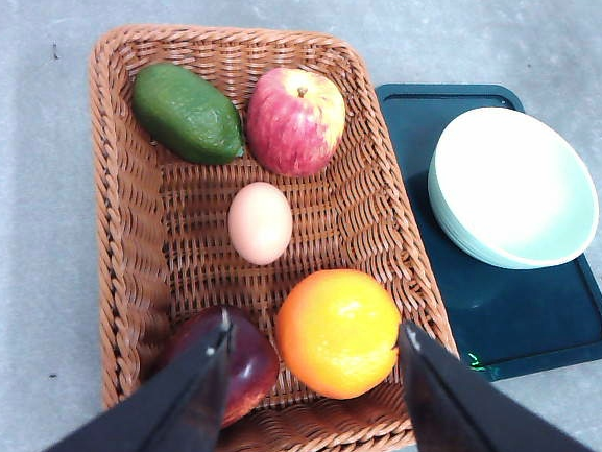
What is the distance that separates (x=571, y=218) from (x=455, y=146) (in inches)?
4.34

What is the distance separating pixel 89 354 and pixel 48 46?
0.819ft

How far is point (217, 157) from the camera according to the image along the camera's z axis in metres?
0.337

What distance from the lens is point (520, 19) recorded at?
545 millimetres

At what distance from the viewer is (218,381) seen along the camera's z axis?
110 millimetres

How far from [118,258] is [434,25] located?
41.5 cm

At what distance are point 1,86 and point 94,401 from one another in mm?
244

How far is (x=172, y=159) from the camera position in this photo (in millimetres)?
358

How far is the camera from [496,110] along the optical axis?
0.387 metres

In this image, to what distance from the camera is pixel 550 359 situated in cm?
36.5

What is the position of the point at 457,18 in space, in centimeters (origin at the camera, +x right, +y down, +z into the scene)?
(17.4, -23.1, 52.0)

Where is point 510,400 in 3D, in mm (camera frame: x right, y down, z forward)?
(38, 32, 86)

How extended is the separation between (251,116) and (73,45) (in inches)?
7.00

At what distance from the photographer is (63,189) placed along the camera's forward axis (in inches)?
13.51

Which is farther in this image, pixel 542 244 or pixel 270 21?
pixel 270 21

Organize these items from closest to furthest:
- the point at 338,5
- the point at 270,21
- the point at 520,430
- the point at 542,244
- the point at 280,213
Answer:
the point at 520,430 → the point at 280,213 → the point at 542,244 → the point at 270,21 → the point at 338,5

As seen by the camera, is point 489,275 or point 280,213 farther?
point 489,275

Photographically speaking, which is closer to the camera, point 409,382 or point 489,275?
point 409,382

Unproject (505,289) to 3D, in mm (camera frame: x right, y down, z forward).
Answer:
(169, 53, 386)

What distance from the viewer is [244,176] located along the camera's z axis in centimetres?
36.7

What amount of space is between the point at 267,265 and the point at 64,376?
14.2cm

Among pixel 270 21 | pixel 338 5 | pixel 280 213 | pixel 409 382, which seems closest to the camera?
pixel 409 382

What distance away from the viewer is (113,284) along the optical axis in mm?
259
